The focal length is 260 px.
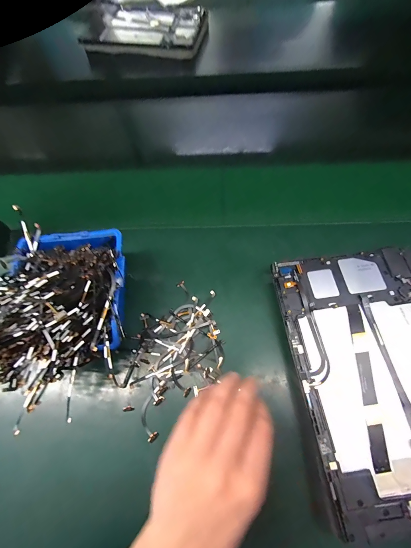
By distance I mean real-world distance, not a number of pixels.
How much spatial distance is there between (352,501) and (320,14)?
1.04 m

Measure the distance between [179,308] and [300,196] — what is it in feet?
0.81

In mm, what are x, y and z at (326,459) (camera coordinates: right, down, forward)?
(105, 161, 222)

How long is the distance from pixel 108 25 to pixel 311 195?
1.908 ft

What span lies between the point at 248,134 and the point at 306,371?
537 mm

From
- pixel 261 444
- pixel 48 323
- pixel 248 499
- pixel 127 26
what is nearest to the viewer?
pixel 248 499

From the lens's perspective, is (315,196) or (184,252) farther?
(315,196)

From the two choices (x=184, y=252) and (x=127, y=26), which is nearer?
(x=184, y=252)

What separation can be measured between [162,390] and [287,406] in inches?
5.22

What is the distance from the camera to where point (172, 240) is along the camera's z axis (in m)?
0.35

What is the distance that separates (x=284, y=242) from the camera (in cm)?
34.7

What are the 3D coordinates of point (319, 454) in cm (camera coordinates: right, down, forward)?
(10.0, 15.8, 22.6)

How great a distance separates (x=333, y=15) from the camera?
0.69 m

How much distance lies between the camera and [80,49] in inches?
22.37

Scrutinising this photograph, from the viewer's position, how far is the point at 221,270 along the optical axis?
0.33m

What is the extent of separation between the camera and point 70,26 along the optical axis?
0.59 meters

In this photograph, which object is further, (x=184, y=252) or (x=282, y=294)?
(x=184, y=252)

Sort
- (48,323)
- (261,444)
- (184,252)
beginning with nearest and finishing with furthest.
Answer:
(261,444) < (48,323) < (184,252)

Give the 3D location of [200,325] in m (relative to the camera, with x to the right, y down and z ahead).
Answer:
(-0.005, 0.060, 0.295)

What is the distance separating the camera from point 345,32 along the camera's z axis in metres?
0.71

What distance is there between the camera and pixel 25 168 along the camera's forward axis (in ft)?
1.79

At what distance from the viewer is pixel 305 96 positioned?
499 mm

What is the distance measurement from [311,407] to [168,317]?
172 mm
